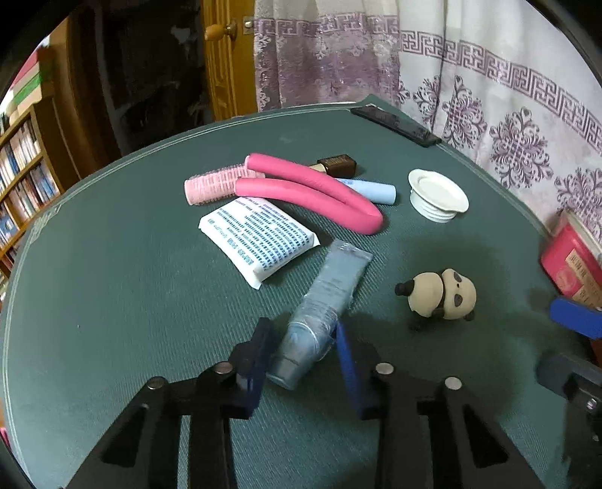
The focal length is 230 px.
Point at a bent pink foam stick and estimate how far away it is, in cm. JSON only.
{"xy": [310, 189], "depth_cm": 16.2}
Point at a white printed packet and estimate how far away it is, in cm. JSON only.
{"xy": [260, 238], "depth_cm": 14.2}
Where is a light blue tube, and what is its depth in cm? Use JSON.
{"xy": [308, 340], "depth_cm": 11.2}
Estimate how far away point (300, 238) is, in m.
0.147
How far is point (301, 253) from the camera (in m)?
0.153
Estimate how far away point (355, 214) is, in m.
0.161
